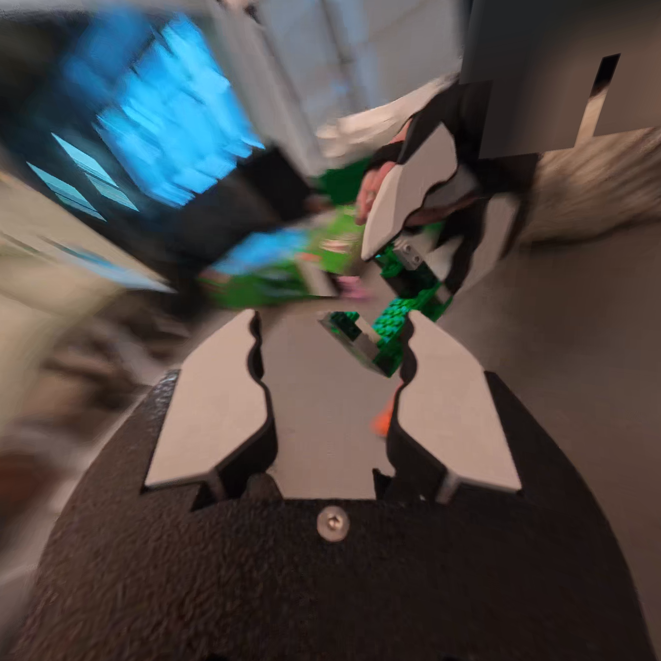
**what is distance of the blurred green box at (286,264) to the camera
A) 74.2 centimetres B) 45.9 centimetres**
B)

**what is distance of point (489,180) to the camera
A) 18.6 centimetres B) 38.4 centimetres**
A)

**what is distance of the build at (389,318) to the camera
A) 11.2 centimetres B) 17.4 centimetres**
B)

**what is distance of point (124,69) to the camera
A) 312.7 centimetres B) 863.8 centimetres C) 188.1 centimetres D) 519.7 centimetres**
A)

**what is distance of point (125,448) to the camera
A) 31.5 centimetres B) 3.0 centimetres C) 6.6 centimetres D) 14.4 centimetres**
C)

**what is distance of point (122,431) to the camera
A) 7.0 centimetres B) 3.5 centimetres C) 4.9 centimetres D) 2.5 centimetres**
A)

